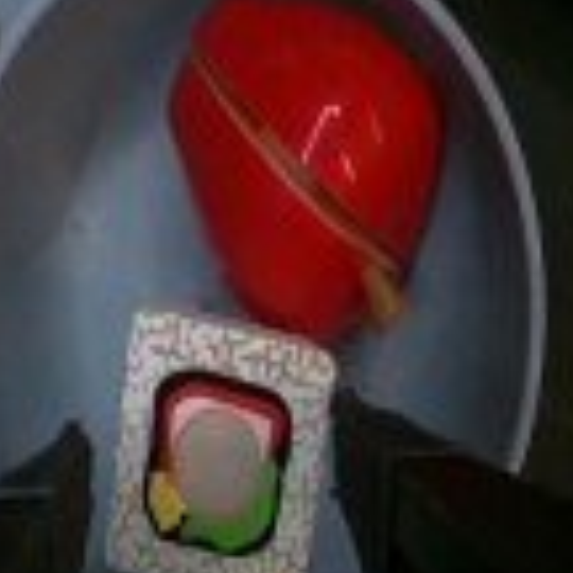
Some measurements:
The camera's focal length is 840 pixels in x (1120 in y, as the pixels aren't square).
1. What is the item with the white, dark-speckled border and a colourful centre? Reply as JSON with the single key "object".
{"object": "toy sushi roll"}
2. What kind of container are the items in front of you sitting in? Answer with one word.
Bowl
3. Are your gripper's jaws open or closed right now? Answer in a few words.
Open, with a gap between them
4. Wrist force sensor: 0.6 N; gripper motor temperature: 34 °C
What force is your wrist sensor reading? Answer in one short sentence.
My wrist force sensor reads 0.6 N.
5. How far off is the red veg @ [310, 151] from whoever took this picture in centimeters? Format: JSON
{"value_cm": 16.8}
